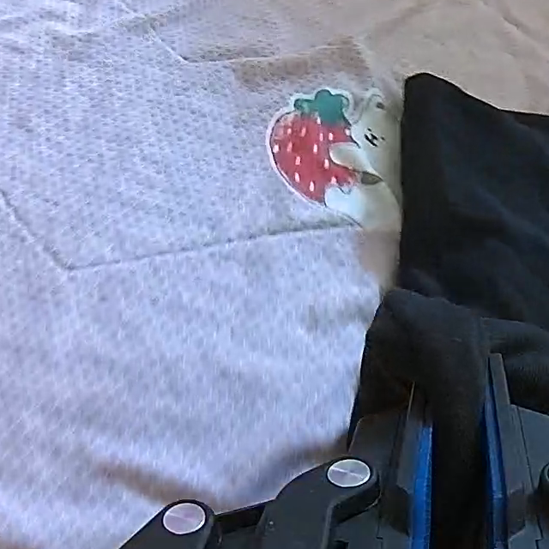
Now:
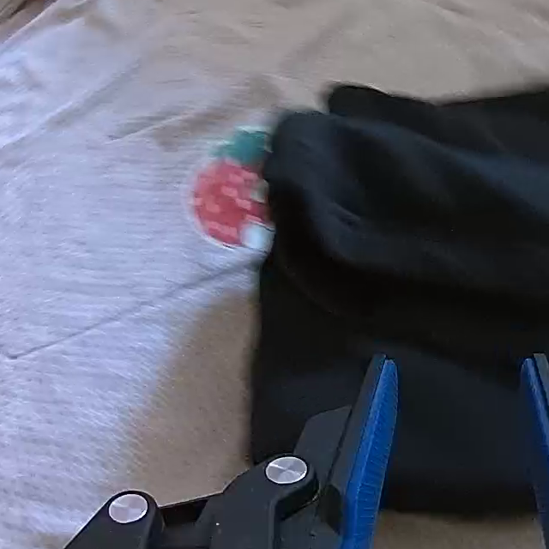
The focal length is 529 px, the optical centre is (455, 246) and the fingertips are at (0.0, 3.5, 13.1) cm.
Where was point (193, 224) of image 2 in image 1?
[275, 170]
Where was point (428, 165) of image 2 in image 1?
[493, 171]
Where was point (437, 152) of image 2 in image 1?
[501, 159]
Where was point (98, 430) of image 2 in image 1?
[171, 360]
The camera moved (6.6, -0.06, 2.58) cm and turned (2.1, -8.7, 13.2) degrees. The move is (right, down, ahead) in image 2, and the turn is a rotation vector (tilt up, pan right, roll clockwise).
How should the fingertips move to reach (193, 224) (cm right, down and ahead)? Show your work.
Same point in image 1: (275, 170)
Lens distortion: too large to triangulate
Depth by eye ≈ 21.8 cm
Right of the camera ≈ -11.8 cm
Down from the camera ≈ -1.0 cm
From the fingertips = (right, down, depth) − fingertips = (-11.8, -1.0, 21.8) − (0.0, 3.5, 13.1) = (-11.8, -4.5, 8.7) cm
Between the fingers? no
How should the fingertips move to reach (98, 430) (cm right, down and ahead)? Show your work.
Same point in image 1: (171, 360)
Lens distortion: too large to triangulate
Depth by eye ≈ 15.0 cm
Right of the camera ≈ -12.8 cm
Down from the camera ≈ 6.6 cm
From the fingertips = (right, down, depth) − fingertips = (-12.8, 6.6, 15.0) − (0.0, 3.5, 13.1) = (-12.8, 3.1, 1.9) cm
Between the fingers? no
